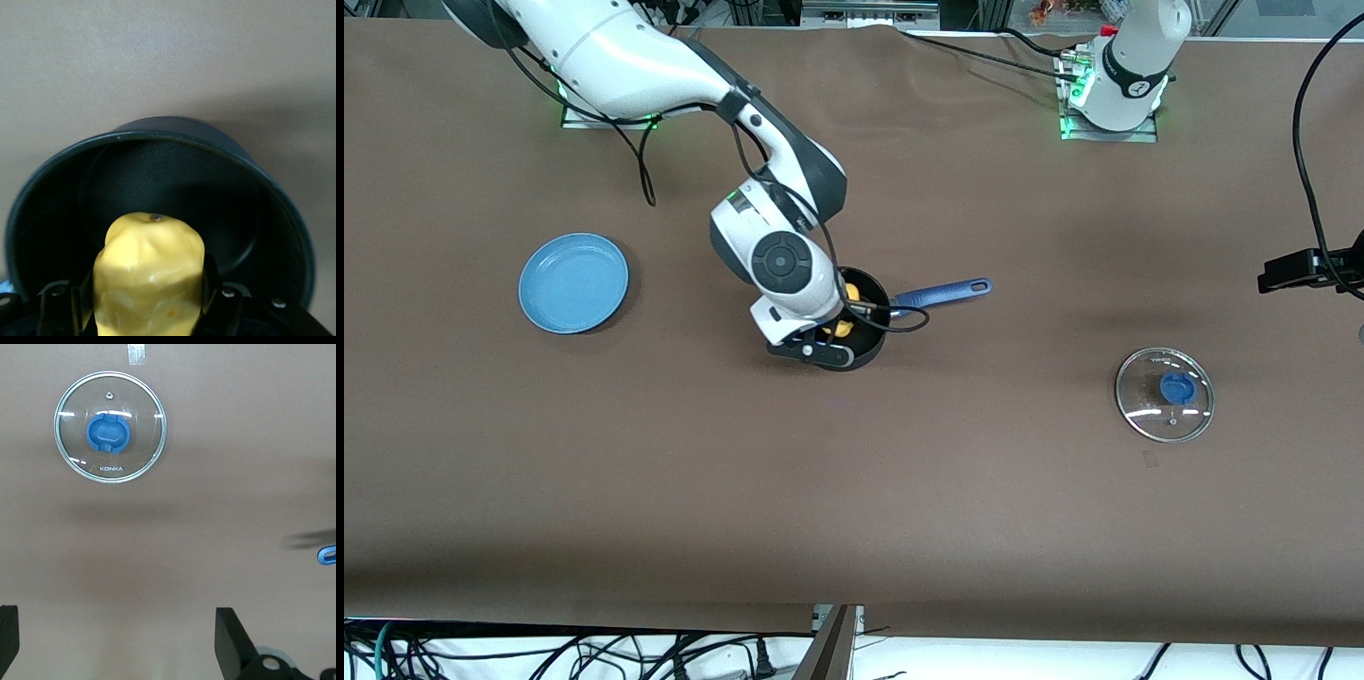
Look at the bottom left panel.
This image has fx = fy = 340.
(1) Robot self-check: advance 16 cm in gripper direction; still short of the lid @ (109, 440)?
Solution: yes
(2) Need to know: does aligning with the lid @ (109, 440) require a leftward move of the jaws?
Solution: yes
